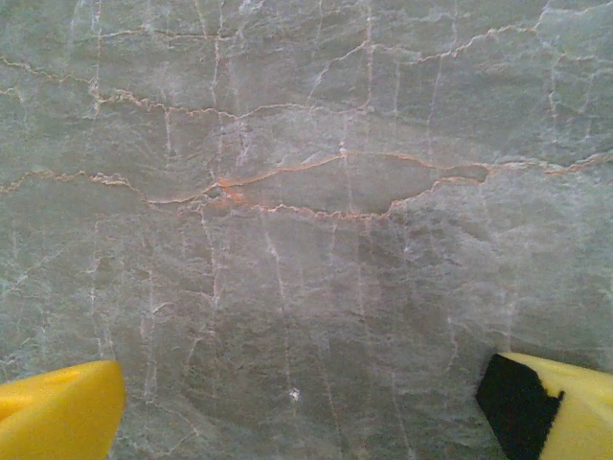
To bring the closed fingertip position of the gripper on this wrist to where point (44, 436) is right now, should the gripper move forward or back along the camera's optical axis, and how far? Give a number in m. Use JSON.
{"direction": "back", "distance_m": 0.025}

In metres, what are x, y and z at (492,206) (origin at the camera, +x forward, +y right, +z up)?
(0.093, 0.048, 0.006)

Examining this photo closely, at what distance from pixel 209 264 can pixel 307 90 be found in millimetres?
58

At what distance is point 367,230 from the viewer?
3.96 inches

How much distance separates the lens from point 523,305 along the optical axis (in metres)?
0.091

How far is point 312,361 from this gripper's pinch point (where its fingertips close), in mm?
9

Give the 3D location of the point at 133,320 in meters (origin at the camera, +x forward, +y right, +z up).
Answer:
(0.117, -0.053, -0.028)

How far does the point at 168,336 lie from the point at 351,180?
7.2cm

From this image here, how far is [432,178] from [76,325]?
119 mm

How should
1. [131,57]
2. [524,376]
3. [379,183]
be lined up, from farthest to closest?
[131,57] > [379,183] > [524,376]

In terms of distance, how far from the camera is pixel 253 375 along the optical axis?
107 mm

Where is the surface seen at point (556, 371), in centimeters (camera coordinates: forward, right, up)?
(7.6, 5.2, -2.9)

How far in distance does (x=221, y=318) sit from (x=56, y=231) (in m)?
0.067

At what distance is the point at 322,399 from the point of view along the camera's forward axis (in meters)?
0.102

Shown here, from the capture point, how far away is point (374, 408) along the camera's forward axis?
98mm

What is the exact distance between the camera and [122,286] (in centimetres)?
11.9

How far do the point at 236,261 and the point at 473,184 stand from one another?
2.65 inches

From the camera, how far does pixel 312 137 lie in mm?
106

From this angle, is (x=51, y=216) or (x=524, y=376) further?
(x=51, y=216)

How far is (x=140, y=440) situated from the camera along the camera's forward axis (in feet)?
0.377

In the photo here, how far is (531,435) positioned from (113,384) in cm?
9.5

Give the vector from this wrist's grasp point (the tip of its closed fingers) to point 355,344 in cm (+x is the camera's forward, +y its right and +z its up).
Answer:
(0.7, 1.3, 0.5)

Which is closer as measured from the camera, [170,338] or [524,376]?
[524,376]

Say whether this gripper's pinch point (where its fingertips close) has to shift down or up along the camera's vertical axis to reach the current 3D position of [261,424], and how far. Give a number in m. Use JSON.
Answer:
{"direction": "down", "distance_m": 0.020}

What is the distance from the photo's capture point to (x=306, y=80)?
0.350 ft

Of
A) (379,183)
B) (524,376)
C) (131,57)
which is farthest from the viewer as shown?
(131,57)
